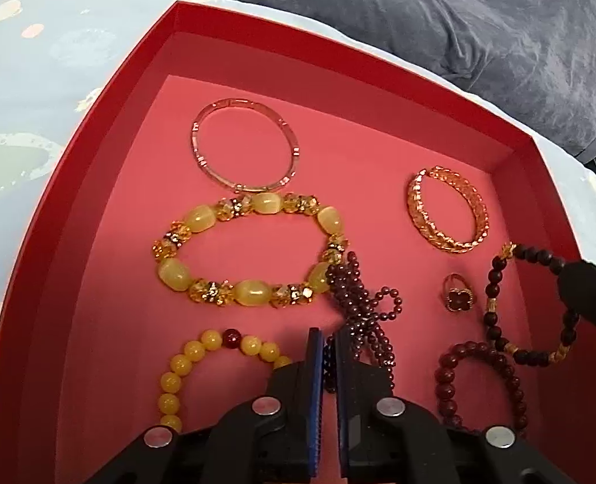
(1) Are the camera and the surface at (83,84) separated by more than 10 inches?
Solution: Nope
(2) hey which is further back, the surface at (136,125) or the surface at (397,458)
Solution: The surface at (136,125)
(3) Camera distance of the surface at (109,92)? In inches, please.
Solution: 4.1 inches
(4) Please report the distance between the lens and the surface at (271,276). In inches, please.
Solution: 5.6 inches
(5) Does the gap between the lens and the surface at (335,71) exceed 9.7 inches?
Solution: Nope
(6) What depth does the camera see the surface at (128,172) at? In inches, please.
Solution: 5.6 inches
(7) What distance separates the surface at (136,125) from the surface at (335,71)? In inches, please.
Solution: 4.2 inches
